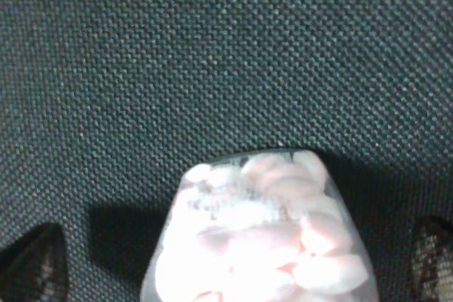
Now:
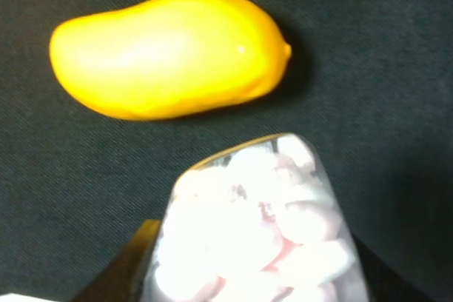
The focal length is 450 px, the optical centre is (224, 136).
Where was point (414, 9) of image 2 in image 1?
out of view
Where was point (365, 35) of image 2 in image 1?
out of view
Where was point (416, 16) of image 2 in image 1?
out of view
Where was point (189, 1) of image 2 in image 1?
out of view
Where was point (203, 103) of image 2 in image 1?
out of view
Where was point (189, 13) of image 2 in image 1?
out of view
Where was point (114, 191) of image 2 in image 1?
out of view
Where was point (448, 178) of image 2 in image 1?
out of view
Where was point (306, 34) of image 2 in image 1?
out of view
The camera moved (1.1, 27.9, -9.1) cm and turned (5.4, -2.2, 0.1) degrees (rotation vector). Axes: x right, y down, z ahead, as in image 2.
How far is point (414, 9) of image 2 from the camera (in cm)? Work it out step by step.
Same point in image 1: out of view, so can't triangulate
Depth by eye ~ 25.4 cm
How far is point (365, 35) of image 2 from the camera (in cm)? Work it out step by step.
Same point in image 1: out of view, so can't triangulate
Depth by eye ~ 25.9 cm
